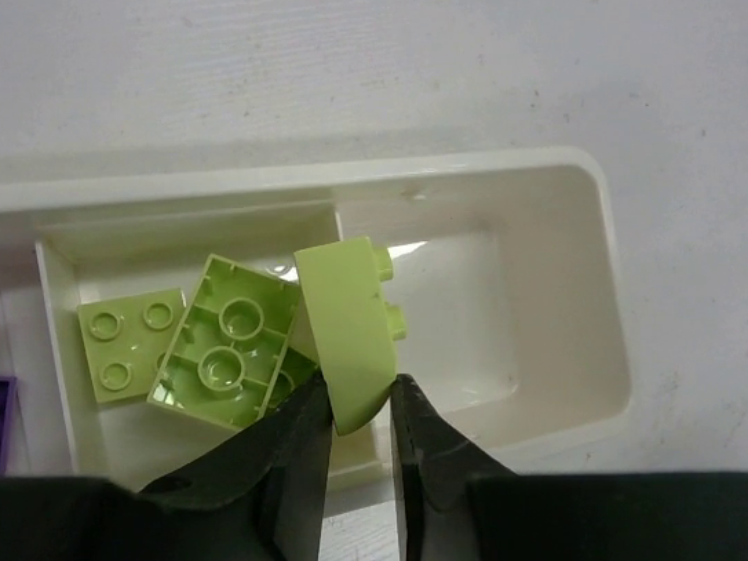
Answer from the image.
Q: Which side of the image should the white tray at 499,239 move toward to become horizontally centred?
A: left
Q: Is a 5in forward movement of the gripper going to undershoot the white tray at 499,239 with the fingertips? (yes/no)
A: no
